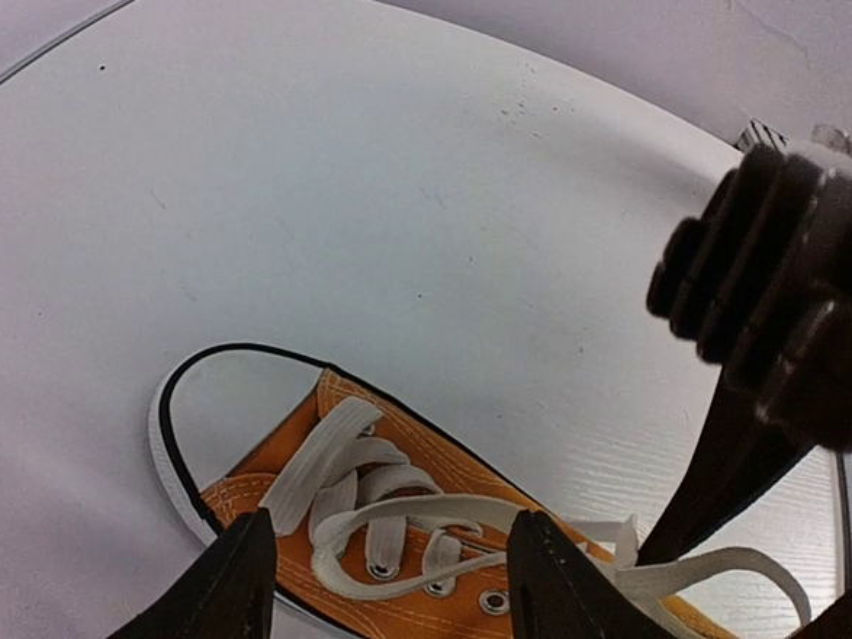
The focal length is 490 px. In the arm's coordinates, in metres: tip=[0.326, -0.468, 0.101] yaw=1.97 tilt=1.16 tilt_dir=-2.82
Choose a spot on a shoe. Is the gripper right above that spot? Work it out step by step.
Shoe: pixel (392, 519)
Spot straight below the gripper: (371, 559)
Gap right in the picture: about 0.005 m
Gap up in the picture: about 0.012 m
Picture right, in the arm's axes = (cos(yaw), sin(yaw)) = (cos(1.97), sin(1.97)) = (-0.389, 0.921)
Picture up, in the arm's axes = (-sin(yaw), cos(yaw)) = (-0.921, -0.389)
Move = gap right * picture right + gap up * picture up = 0.005 * (-0.389, 0.921) + 0.012 * (-0.921, -0.389) = (-0.013, 0.000) m
Target = tip + move = (0.326, -0.468) + (-0.013, 0.000) = (0.313, -0.468) m
Length of the move = sqrt((-0.013)^2 + 0.000^2) = 0.013 m
Lined up (within 0.02 m)? 0.013 < 0.02, so yes
